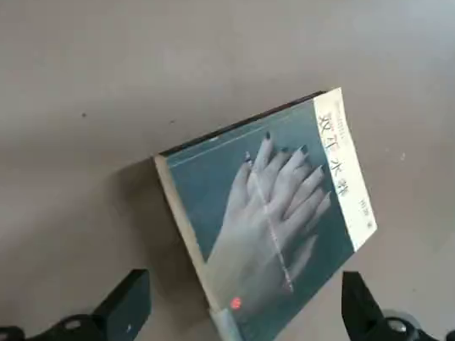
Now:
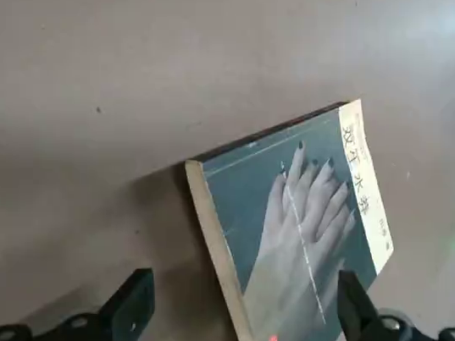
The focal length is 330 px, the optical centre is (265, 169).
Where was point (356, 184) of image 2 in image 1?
[333, 168]
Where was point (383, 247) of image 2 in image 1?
[364, 226]
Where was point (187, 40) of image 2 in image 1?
[160, 50]
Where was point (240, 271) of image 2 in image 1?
[202, 244]
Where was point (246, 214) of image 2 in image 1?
[208, 198]
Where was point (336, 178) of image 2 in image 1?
[310, 163]
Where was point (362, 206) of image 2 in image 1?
[339, 188]
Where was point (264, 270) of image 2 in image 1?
[227, 244]
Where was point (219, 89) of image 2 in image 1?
[191, 90]
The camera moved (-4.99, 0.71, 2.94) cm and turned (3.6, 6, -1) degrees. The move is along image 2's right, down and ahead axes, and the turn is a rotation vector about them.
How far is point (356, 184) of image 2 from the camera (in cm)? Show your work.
Same point in image 1: (333, 168)
Lens distortion: small
Without the rotation = (333, 168) rotated by (-3.6, -6, 1) degrees = (298, 189)
Parallax in x = 298 − 356 = -58 px
Pixels from centre = 298 − 265 = 33 px
Depth = (focal length × move right − pixels from centre × move ahead) / parallax = (330 × (-4.99) − 33 × 2.94) / (-58) = (-1646.7 − 97.02) / (-58) = -1743.72 / (-58) = 30.1 cm
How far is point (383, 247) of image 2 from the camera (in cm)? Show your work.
Same point in image 1: (364, 226)
Lens distortion: small
Without the rotation = (364, 226) rotated by (-3.6, -6, 1) degrees = (327, 247)
Parallax in x = 327 − 383 = -56 px
Pixels from centre = 327 − 265 = 62 px
Depth = (focal length × move right − pixels from centre × move ahead) / parallax = (330 × (-4.99) − 62 × 2.94) / (-56) = (-1646.7 − 182.28) / (-56) = -1828.98 / (-56) = 32.7 cm
